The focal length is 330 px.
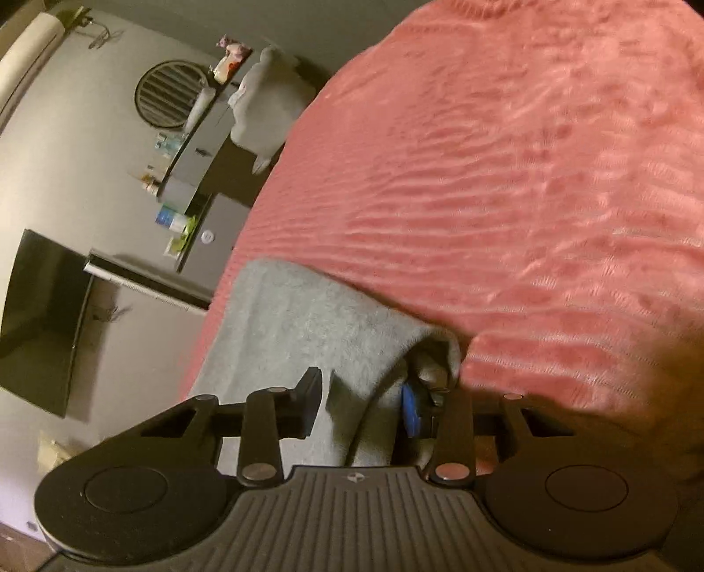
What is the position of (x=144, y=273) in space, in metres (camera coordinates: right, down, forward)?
(-1.048, -0.133, 1.374)

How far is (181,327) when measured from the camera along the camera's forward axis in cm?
180.8

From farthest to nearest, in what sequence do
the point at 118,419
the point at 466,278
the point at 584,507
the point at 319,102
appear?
the point at 118,419
the point at 319,102
the point at 466,278
the point at 584,507

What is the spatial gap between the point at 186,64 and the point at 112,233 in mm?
1098

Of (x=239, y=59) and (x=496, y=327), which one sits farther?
(x=239, y=59)

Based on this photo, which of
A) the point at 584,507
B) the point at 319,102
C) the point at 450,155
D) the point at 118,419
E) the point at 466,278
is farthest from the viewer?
the point at 118,419

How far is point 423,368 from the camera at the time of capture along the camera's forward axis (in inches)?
5.30

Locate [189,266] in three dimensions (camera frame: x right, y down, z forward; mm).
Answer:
(-734, -151, 1308)

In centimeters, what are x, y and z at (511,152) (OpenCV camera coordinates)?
(8.9, -8.7, 16.4)

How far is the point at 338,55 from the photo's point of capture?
125.8 centimetres

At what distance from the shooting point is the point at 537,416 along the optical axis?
0.254 ft

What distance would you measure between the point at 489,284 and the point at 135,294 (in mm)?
2019

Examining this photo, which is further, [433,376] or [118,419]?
[118,419]

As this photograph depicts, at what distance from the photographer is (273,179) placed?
0.574 metres

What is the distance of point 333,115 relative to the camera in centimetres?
44.9

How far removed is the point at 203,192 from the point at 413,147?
4.558ft

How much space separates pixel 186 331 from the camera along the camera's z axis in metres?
1.825

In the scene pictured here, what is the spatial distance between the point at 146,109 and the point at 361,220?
1919 mm

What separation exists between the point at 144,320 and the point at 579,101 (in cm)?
210.8

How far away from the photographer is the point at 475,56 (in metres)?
0.222

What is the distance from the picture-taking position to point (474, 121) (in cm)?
19.8

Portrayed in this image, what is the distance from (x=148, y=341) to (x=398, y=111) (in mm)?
1983
